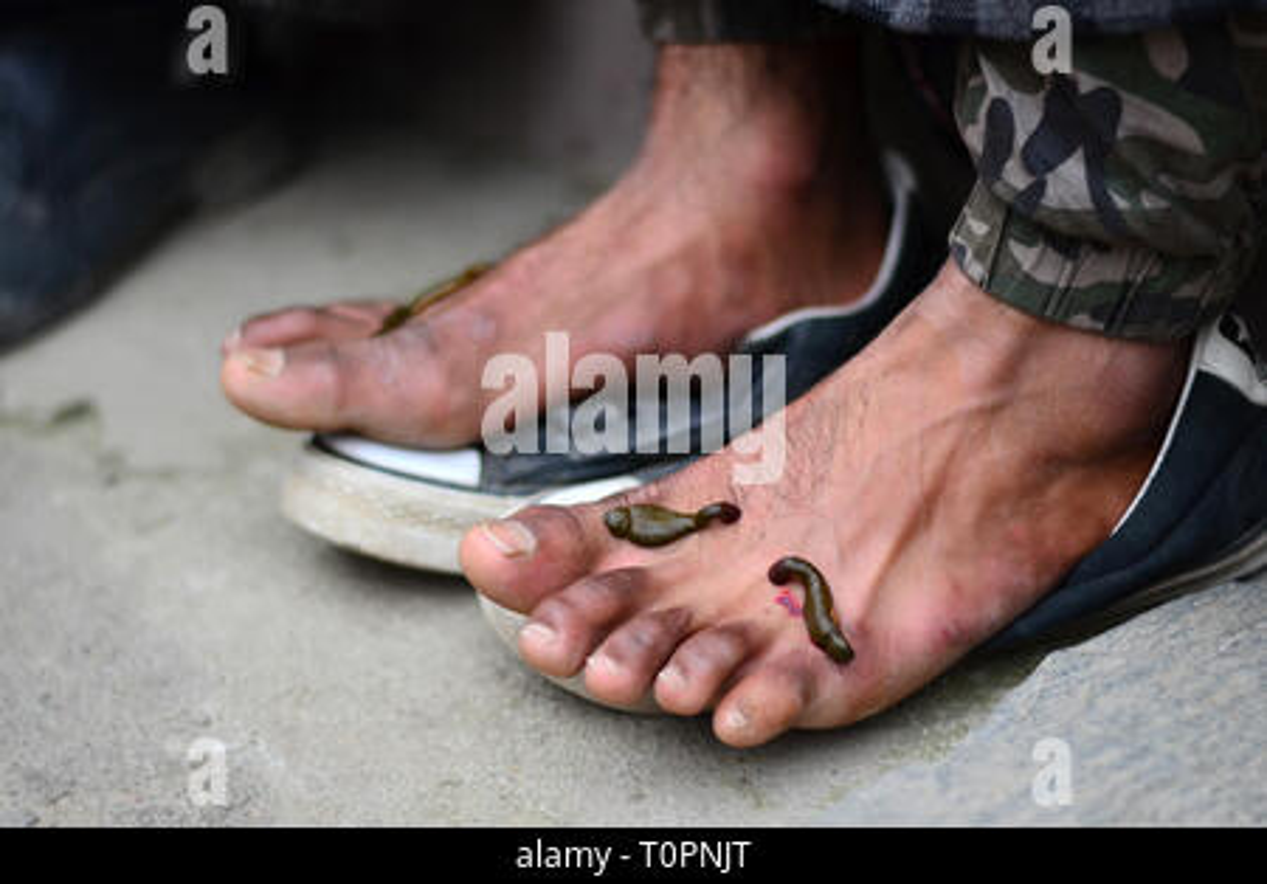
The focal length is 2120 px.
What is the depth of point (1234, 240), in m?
0.587
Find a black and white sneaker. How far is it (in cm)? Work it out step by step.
Position in the image: (508, 482)
Edge pixels: (328, 539), (941, 257)
Size in pixels = sqrt((941 - 328)^2 + (539 - 257)^2) = 675 px
Physical size ≈ 22.1 cm
Distance = focal length * physical size / size in pixels = 2120 * 22.1 / 675 = 69.4 cm
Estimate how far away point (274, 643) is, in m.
0.680
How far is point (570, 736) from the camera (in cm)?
62.8
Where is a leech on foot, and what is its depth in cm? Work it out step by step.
Position in the image: (663, 522)
Edge pixels: (606, 525), (739, 516)
Size in pixels = sqrt((739 - 606)^2 + (525 - 516)^2) = 133 px
Physical size ≈ 4.0 cm
Distance = focal length * physical size / size in pixels = 2120 * 4.0 / 133 = 63.8 cm
